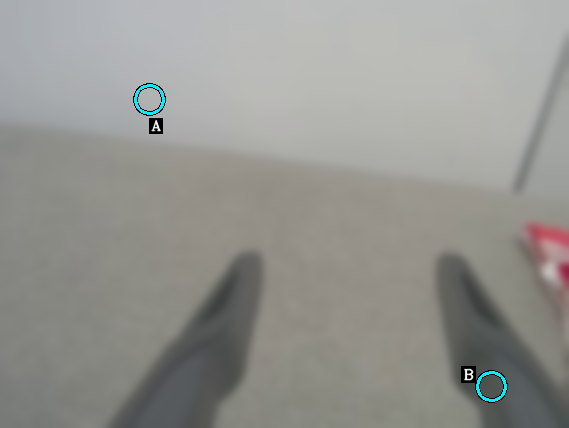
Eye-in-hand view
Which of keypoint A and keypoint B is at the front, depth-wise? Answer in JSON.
{"result": "keypoint B"}
